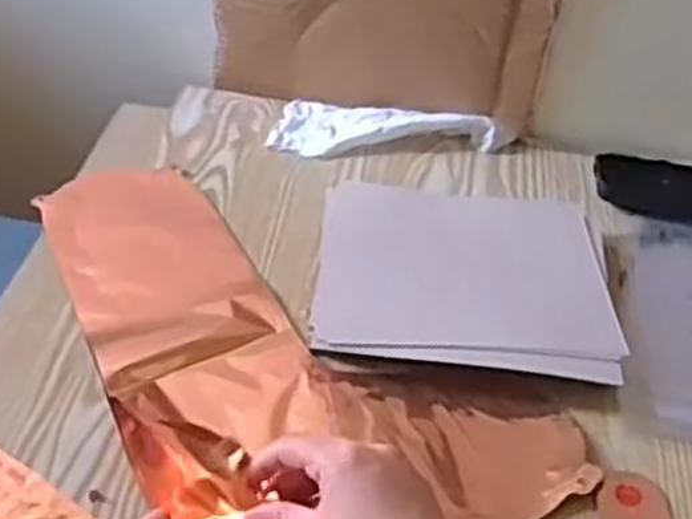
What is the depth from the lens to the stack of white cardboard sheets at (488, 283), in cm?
68.3
